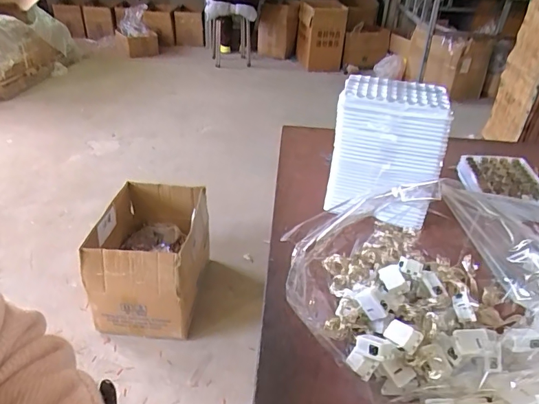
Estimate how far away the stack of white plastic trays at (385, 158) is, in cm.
54.3
